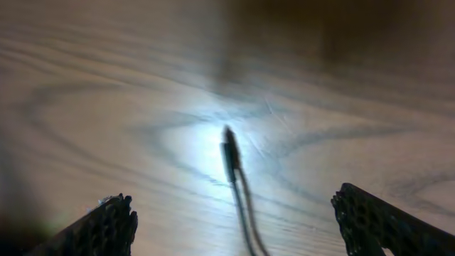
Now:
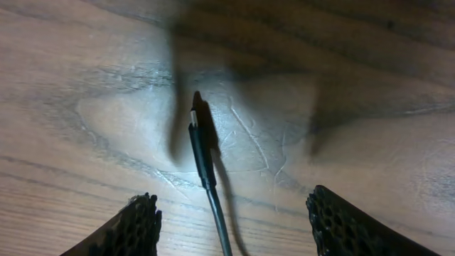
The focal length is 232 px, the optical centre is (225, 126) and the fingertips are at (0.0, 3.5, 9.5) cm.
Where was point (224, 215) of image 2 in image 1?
[243, 208]
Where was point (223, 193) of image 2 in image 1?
[243, 190]
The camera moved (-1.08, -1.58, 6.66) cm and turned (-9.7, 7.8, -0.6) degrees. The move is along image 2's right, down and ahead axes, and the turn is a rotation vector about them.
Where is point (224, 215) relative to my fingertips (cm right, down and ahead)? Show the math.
In image 1: (243, 208)
Lens distortion: small
With the camera's turn undone = (243, 208) rotated by (9.7, -7.8, 0.6) degrees = (211, 166)
Disparity in y = 166 - 215 = -49 px
Pixels from centre = 166 - 126 = 40 px
Depth = (focal length × move down - pixels from centre × move ahead) / disparity = (232 × (-1.58) - 40 × 6.66) / (-49) = (-366.56 - 266.4) / (-49) = -632.96 / (-49) = 12.9 cm
Right of the camera = (x - centre x) × depth / focal length = (224 - 225) × 12.9 / 232 = -0.1 cm
Down from the camera = (y - centre y) × depth / focal length = (215 - 126) × 12.9 / 232 = 4.9 cm
Offset = (right, down, depth) - fingertips = (-0.1, 4.9, 12.9) - (0.0, 3.5, 9.5) = (-0.1, 1.4, 3.4) cm
Would the fingertips close on that exact spot? no
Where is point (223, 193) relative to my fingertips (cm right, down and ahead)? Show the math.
In image 1: (243, 190)
Lens distortion: small
With the camera's turn undone = (243, 190) rotated by (9.7, -7.8, 0.6) degrees = (211, 149)
Disparity in y = 149 - 193 = -44 px
Pixels from centre = 149 - 126 = 23 px
Depth = (focal length × move down - pixels from centre × move ahead) / disparity = (232 × (-1.58) - 23 × 6.66) / (-44) = (-366.56 - 153.18) / (-44) = -519.74 / (-44) = 11.8 cm
Right of the camera = (x - centre x) × depth / focal length = (223 - 225) × 11.8 / 232 = -0.1 cm
Down from the camera = (y - centre y) × depth / focal length = (193 - 126) × 11.8 / 232 = 3.4 cm
Offset = (right, down, depth) - fingertips = (-0.1, 3.4, 11.8) - (0.0, 3.5, 9.5) = (-0.1, -0.1, 2.3) cm
Would the fingertips close on that exact spot? no
